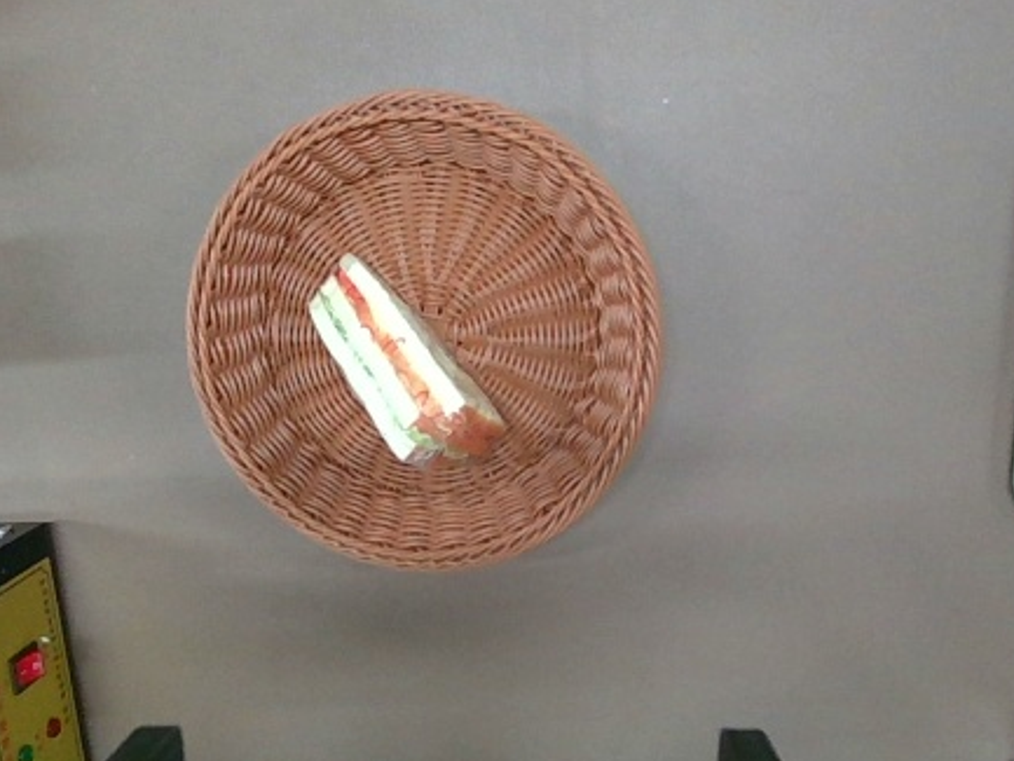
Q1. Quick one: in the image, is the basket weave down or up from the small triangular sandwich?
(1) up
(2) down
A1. (1)

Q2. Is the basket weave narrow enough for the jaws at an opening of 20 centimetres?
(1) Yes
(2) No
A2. (2)

